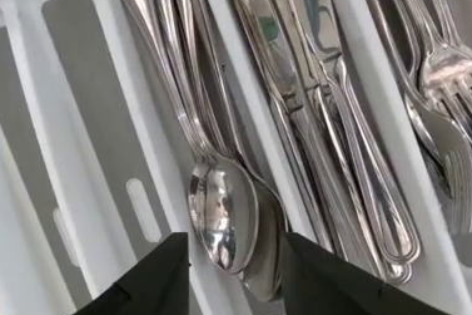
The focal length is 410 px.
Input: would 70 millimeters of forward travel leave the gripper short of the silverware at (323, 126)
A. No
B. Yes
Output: B
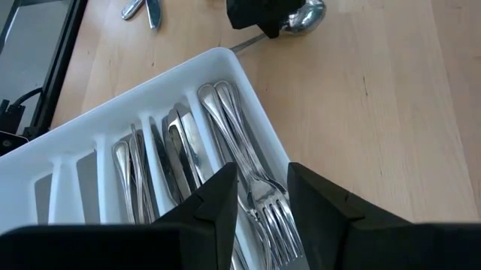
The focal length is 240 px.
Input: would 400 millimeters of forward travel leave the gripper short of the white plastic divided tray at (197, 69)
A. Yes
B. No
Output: B
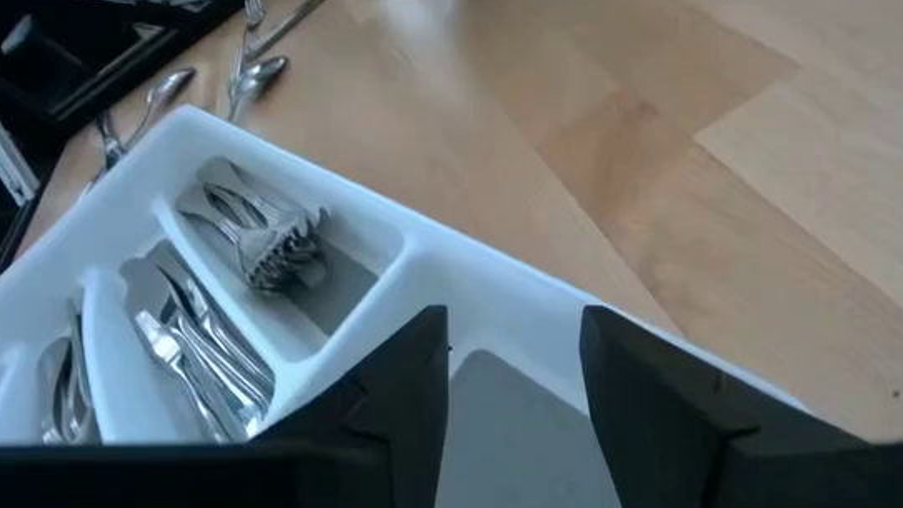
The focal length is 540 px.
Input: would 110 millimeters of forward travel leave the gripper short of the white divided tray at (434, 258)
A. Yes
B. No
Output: B
